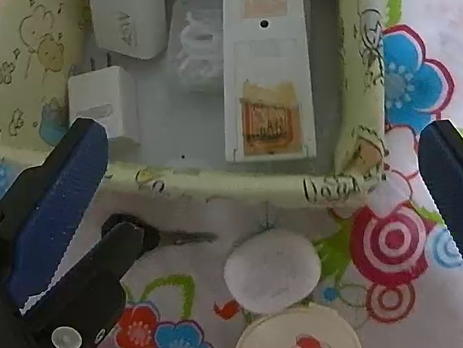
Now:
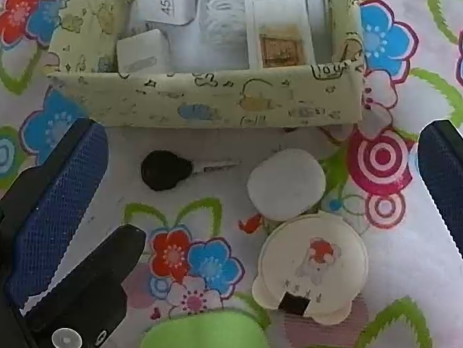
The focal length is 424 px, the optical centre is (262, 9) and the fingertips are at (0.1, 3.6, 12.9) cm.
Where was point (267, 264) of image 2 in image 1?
out of view
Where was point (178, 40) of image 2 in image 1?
[145, 78]
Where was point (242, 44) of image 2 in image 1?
[221, 98]
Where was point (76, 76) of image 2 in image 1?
[6, 144]
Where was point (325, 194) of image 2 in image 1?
[319, 283]
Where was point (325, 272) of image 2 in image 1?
out of view
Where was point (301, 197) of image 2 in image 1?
[289, 291]
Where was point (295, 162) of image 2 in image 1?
[284, 249]
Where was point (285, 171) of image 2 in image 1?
[271, 259]
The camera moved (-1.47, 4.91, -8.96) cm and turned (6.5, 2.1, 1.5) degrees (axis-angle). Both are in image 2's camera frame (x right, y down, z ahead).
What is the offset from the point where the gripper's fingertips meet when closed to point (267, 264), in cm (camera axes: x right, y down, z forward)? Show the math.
In image 1: out of view, so can't triangulate
Depth by eye ≈ 24.9 cm
Right of the camera ≈ 0.4 cm
Down from the camera ≈ 17.2 cm
Offset = (right, down, depth) - fingertips = (0.4, 17.2, 24.9) - (0.1, 3.6, 12.9) = (0.3, 13.6, 12.0) cm
Would closing now pinch that exact spot? no
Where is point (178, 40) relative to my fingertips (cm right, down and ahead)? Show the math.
In image 1: (145, 78)
Lens distortion: small
Corrected for the turn = (145, 78) rotated by (-6.5, -2.1, -1.5) degrees = (127, 133)
Shift in y = 133 - 40 = 93 px
Pixels from centre = 133 - 9 = 124 px
Depth = (focal length × move down - pixels from centre × move ahead) / shift = (424 × 4.91 - 124 × (-8.96)) / 93 = (2081.84 - (-1111.04)) / 93 = 3192.88 / 93 = 34.3 cm
Right of the camera = (x - centre x) × depth / focal length = (178 - 262) × 34.3 / 424 = -6.8 cm
Down from the camera = (y - centre y) × depth / focal length = (40 - 9) × 34.3 / 424 = 2.5 cm
Offset = (right, down, depth) - fingertips = (-6.8, 2.5, 34.3) - (0.1, 3.6, 12.9) = (-6.9, -1.1, 21.4) cm
Would closing now pinch that exact spot? no
